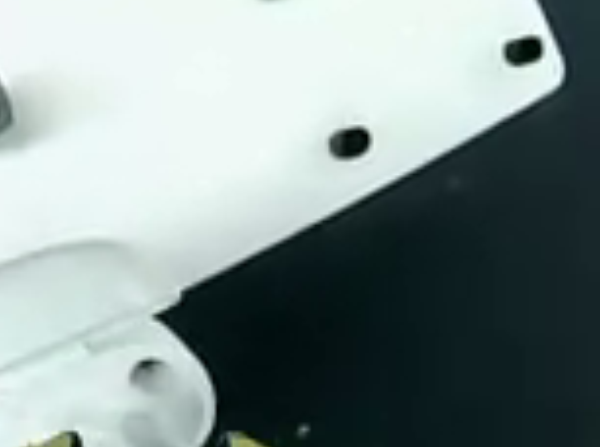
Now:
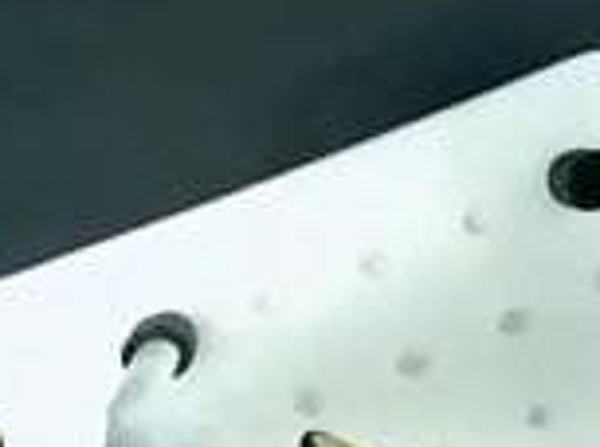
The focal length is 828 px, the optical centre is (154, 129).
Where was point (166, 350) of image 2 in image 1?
out of view
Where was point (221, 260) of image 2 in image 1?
out of view
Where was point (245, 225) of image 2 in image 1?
out of view
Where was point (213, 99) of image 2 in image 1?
out of view
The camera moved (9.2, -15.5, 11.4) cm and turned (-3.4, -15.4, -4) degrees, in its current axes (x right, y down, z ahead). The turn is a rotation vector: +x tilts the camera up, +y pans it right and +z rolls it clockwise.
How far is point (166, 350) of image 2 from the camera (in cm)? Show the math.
In image 1: out of view, so can't triangulate
Estimated depth ≈ 13.3 cm
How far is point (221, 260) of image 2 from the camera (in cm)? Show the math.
In image 1: out of view, so can't triangulate
Estimated depth ≈ 14.3 cm
